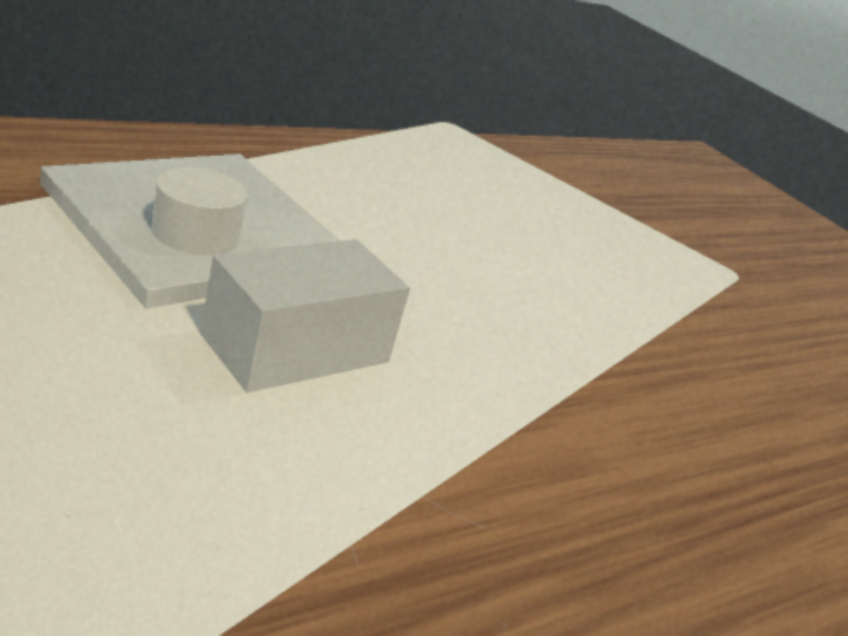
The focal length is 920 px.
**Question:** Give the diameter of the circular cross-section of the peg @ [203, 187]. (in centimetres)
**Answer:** 4.0 centimeters

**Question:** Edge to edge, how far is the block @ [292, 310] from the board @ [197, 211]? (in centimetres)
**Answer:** 2.3 centimeters

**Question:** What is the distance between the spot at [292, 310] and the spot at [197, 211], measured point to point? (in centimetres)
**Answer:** 8.6 centimeters

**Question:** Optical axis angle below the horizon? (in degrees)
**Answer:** 30°

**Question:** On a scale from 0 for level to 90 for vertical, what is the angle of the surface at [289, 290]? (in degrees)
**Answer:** 0°

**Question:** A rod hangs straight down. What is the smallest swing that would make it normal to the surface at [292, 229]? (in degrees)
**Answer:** 0°

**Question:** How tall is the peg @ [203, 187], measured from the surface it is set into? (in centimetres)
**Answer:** 2.4 centimeters

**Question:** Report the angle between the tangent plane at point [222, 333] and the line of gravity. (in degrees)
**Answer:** 0°

